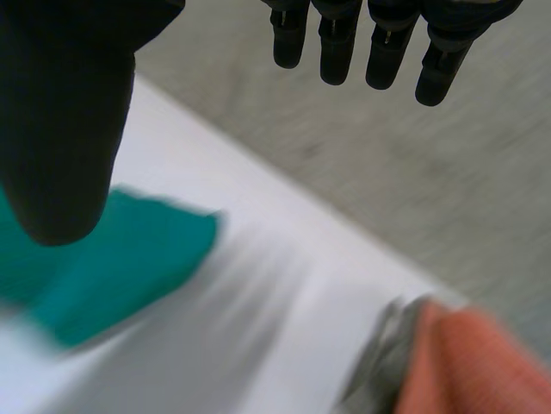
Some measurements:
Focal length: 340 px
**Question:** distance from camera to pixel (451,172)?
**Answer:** 537 mm

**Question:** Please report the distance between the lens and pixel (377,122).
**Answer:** 551 mm

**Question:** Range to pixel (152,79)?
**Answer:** 651 mm

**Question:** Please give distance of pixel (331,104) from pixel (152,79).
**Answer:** 349 mm

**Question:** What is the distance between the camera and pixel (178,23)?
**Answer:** 605 mm

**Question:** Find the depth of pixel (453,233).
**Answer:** 563 mm

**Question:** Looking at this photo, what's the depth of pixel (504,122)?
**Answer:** 498 mm

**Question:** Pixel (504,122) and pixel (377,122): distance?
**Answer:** 181 mm

